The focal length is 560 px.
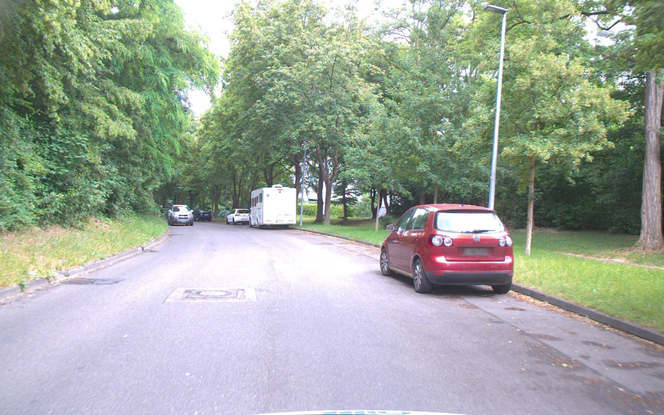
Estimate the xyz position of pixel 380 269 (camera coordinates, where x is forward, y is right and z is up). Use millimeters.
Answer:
(13737, 1053, -1538)

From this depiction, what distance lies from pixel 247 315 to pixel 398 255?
16.0ft

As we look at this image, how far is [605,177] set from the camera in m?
23.3

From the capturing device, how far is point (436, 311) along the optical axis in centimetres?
813

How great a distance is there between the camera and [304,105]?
39034mm

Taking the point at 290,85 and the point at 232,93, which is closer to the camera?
the point at 290,85

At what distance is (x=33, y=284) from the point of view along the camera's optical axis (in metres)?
9.39

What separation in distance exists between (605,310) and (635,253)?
12.6 meters

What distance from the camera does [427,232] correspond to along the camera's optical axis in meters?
10.1

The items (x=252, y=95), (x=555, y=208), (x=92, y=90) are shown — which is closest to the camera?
(x=92, y=90)

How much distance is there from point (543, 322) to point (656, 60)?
386cm

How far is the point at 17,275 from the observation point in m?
9.18

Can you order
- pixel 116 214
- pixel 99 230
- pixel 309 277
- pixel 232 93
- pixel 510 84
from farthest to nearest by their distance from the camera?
pixel 232 93, pixel 116 214, pixel 99 230, pixel 510 84, pixel 309 277

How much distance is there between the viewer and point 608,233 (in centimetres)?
2449

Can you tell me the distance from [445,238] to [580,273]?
292 centimetres

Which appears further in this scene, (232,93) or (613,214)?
(232,93)

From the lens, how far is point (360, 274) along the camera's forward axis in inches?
485

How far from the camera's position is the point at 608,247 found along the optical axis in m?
21.2

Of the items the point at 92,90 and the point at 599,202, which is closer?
the point at 92,90

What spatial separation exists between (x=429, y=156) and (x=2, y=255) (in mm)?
15846

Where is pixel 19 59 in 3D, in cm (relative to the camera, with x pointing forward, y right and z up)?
(1207, -687, 298)

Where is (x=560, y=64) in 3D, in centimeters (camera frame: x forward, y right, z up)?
(1319, 527, 314)

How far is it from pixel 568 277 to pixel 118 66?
16524 mm
